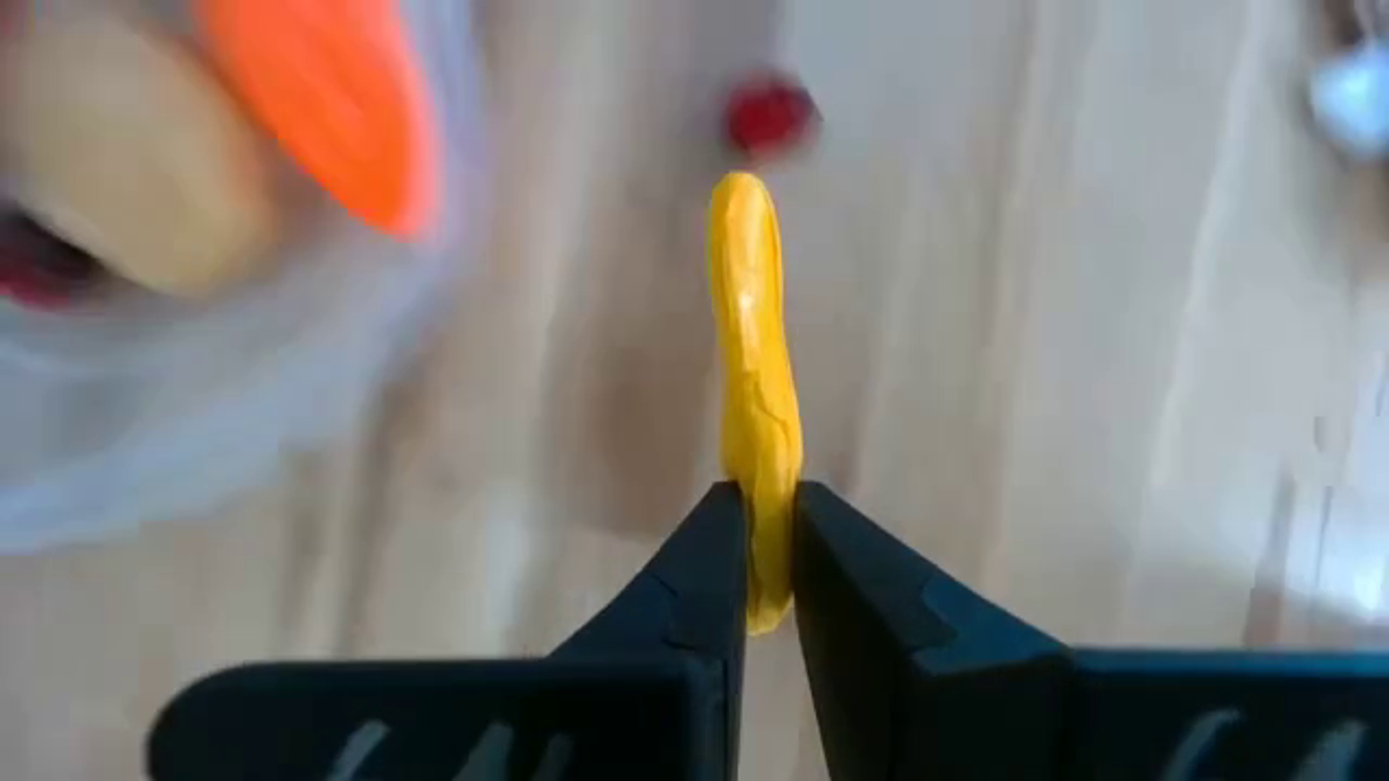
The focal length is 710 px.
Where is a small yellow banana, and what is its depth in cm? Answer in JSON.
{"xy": [760, 447], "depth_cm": 9.8}
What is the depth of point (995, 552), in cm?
20.0
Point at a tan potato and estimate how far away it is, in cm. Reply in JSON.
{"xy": [137, 165], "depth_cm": 13.0}
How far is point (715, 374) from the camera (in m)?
0.187
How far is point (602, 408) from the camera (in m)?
0.184
